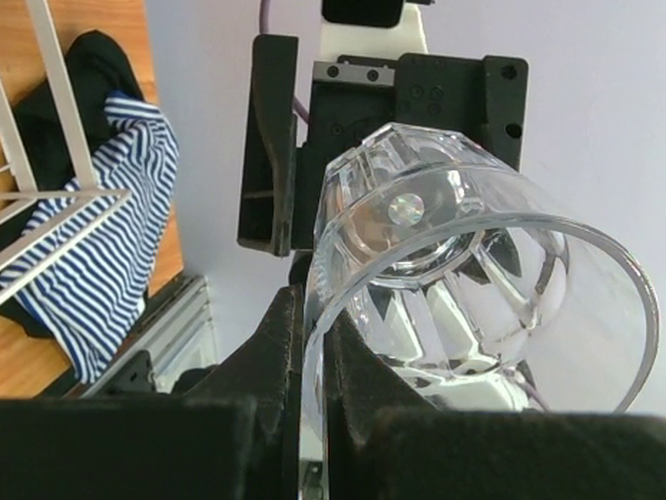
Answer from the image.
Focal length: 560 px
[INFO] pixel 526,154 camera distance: 739 millimetres.
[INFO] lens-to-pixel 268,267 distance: 860 millimetres.
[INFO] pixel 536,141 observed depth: 733 millimetres.
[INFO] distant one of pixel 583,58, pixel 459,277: Pixel 583,58.
